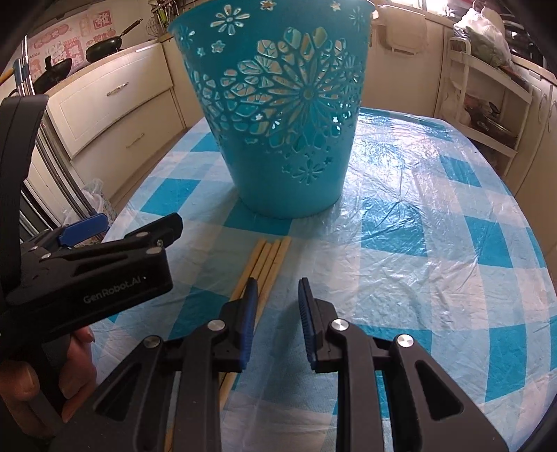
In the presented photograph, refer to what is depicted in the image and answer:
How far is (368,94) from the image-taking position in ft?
2.492

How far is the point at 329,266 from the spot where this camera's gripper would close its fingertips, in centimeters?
3.9

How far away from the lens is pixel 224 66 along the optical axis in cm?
7.9

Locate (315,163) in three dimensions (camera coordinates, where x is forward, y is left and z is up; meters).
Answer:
(0.130, -0.024, 0.045)

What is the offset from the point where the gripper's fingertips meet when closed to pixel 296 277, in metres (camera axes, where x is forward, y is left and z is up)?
(0.010, -0.011, 0.007)

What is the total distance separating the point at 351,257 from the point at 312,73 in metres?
0.118

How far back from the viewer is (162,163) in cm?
25.6

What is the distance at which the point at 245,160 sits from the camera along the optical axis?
0.131m

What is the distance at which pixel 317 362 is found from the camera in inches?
2.46

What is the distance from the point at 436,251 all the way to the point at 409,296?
0.160 feet

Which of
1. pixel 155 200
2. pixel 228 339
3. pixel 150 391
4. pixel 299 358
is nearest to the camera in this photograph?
pixel 150 391

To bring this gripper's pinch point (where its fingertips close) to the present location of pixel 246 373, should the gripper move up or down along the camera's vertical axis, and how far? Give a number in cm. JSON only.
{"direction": "down", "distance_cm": 4.3}

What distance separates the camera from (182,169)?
23.9 cm

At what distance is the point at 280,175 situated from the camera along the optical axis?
0.135 metres

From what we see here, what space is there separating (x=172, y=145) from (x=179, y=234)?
4.579 ft

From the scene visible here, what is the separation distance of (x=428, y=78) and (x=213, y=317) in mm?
1085

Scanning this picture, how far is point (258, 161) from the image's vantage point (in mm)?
128

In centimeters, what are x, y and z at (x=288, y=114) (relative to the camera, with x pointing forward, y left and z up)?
(9.9, -0.5, 6.2)

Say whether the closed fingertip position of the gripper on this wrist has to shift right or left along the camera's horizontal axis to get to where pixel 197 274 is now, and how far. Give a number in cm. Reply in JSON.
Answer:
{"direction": "left", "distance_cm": 6.0}

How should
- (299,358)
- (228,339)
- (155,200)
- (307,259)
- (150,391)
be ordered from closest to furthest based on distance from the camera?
(150,391)
(228,339)
(299,358)
(307,259)
(155,200)

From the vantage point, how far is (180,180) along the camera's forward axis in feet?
0.740

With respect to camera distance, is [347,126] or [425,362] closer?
[425,362]

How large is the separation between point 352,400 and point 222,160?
0.254 metres

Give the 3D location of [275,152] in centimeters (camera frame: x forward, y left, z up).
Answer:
(12.0, 0.2, 4.8)

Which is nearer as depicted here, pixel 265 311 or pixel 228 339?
pixel 228 339

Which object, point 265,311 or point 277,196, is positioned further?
point 277,196

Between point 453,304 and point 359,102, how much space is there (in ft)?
0.497
